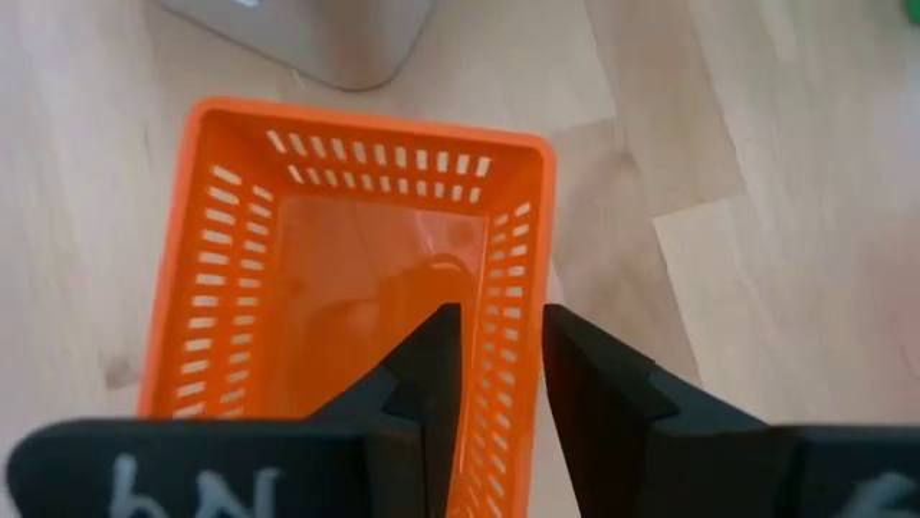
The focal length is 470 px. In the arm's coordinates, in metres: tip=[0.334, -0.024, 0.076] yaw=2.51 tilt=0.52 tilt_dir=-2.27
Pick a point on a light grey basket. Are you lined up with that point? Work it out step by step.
Light grey basket: pixel (350, 59)
Where the gripper would land: (480, 337)
Gap right in the image ≈ -0.051 m
Gap up in the image ≈ 0.103 m
Image right, in the arm's axes = (cos(yaw), sin(yaw)) = (cos(2.51), sin(2.51)) = (-0.807, 0.590)
Image up, in the arm's axes = (-sin(yaw), cos(yaw)) = (-0.590, -0.807)
Move = gap right × image right + gap up × image up = -0.051 × (-0.807, 0.590) + 0.103 × (-0.590, -0.807) = (-0.020, -0.113) m
New position = tip + move = (0.334, -0.024) + (-0.020, -0.113) = (0.314, -0.137) m
Distance to move = √((-0.020)² + (-0.113)²) = 0.115 m
Lined up (within 0.02 m)? 0.115 ≥ 0.02, so no
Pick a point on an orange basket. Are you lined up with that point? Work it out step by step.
Orange basket: pixel (355, 220)
Where the gripper would land: (480, 337)
Gap right in the image ≈ -0.050 m
Gap up in the image ≈ 0.046 m
Image right, in the arm's axes = (cos(yaw), sin(yaw)) = (cos(2.51), sin(2.51)) = (-0.807, 0.590)
Image up, in the arm's axes = (-sin(yaw), cos(yaw)) = (-0.590, -0.807)
Move = gap right × image right + gap up × image up = -0.050 × (-0.807, 0.590) + 0.046 × (-0.590, -0.807) = (0.013, -0.067) m
New position = tip + move = (0.334, -0.024) + (0.013, -0.067) = (0.347, -0.091) m
Distance to move = √(0.013² + (-0.067)²) = 0.068 m
Lined up (within 0.02 m)? 0.068 ≥ 0.02, so no
